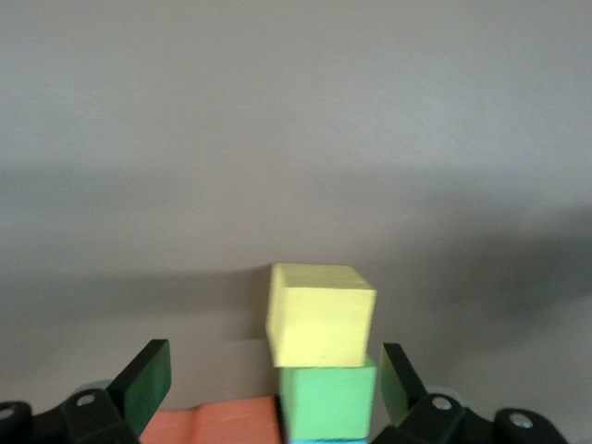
What's the distance to the orange block at (217, 425) from the camera position?
A. 47.3 in
B. 11.3 in
C. 23.1 in
D. 96.8 in
-> B
Give an estimate of the distance between the yellow block at (320, 314) and the orange block at (217, 425).
A. 9.7 in
B. 5.6 in
C. 3.2 in
-> B
Please tell me the depth of the yellow block at (320, 314) as seen from the camera.
A. 19.4 in
B. 9.0 in
-> B
At what distance from the camera does the green block at (327, 400) appear?
A. 4.8 in
B. 9.2 in
-> B
